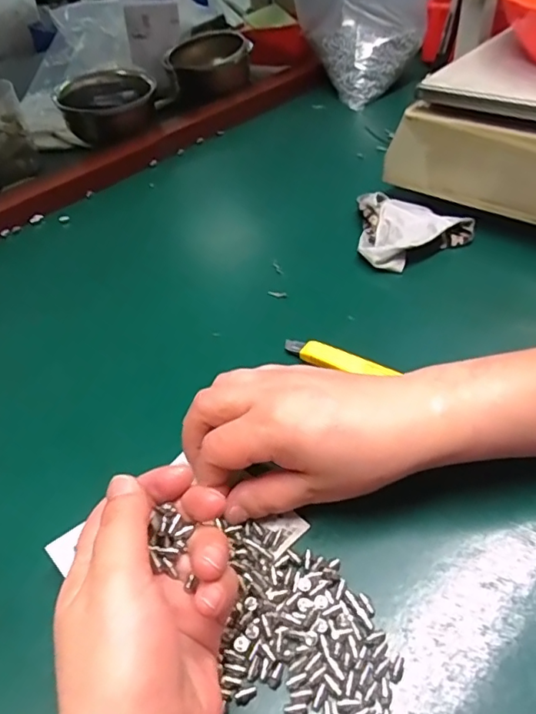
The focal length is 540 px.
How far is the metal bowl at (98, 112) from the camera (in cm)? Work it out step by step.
Endpoints: (53, 100), (154, 100)
Physical span ≈ 12.9 cm
Span in pixels = 154 − 53 = 101 px
Distance from the camera = focal length × physical span / span in pixels = 540 × 12.9 / 101 = 69.0 cm
